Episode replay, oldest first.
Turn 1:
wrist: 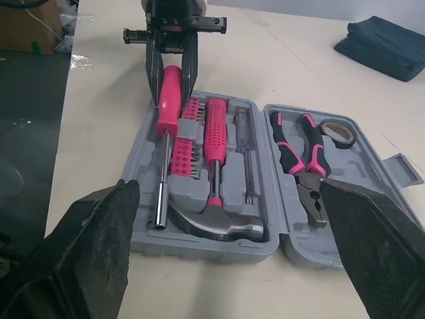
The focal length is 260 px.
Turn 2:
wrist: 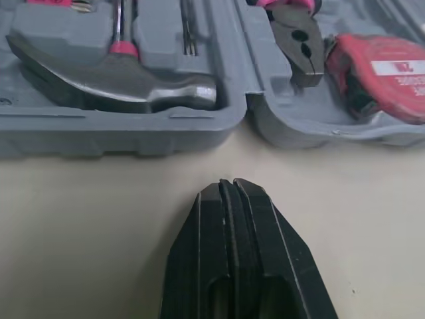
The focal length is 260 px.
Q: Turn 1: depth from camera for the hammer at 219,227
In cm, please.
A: 17.9 centimeters
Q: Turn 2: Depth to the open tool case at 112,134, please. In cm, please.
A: 8.5 centimeters
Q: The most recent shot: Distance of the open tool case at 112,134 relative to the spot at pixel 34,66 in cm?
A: 4.0 centimeters
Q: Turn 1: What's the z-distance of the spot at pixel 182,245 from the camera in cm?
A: 16.8 centimeters
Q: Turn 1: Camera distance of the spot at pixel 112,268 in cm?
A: 7.0 centimeters
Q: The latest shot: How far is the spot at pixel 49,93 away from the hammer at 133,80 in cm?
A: 3.4 centimeters
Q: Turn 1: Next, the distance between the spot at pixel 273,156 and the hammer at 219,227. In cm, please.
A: 9.2 centimeters
